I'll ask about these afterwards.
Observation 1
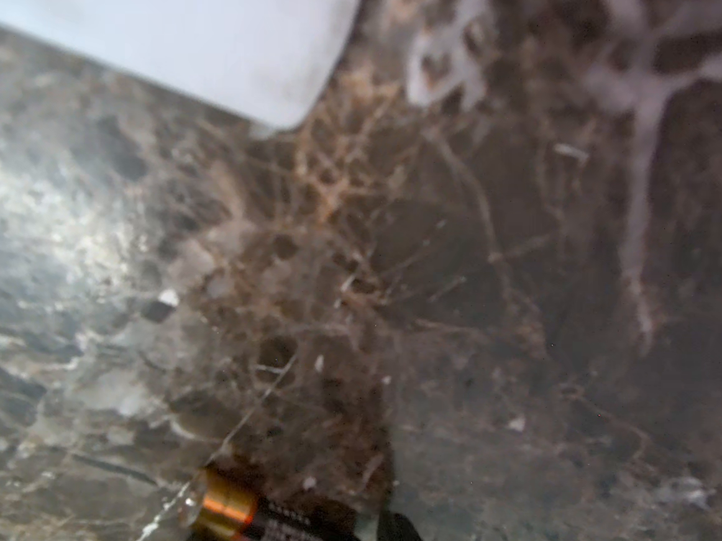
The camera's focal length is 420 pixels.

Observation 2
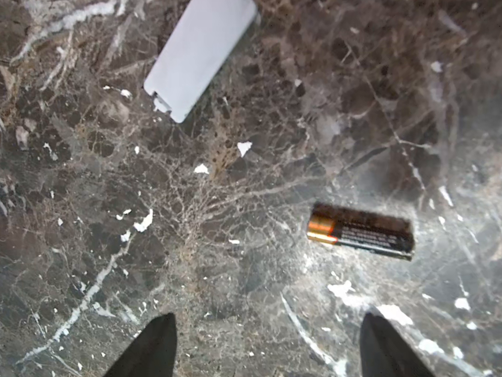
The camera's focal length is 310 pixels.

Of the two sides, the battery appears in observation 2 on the right.
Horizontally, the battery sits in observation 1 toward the left.
